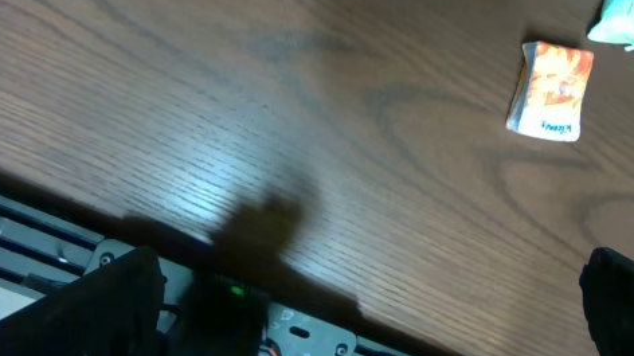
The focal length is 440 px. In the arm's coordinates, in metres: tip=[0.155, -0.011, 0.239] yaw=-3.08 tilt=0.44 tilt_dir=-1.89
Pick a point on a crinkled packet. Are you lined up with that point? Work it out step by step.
Crinkled packet: at (558, 67)
Spot straight below the gripper: (312, 146)
Gap right in the picture ≈ 0.185 m
Gap up in the picture ≈ 0.064 m
Picture right, in the arm's axes = (cos(yaw), sin(yaw)) = (cos(-3.08), sin(-3.08)) = (-0.998, -0.062)
Picture up, in the arm's axes = (-sin(yaw), cos(yaw)) = (0.062, -0.998)
Move = gap right · picture right + gap up · picture up = 0.185 · (-0.998, -0.062) + 0.064 · (0.062, -0.998) = (-0.181, -0.075) m
New position = tip + move = (0.155, -0.011) + (-0.181, -0.075) = (-0.026, -0.086) m
Distance to move = √((-0.181)² + (-0.075)²) = 0.196 m
Lined up (within 0.02 m)? 0.196 ≥ 0.02, so no
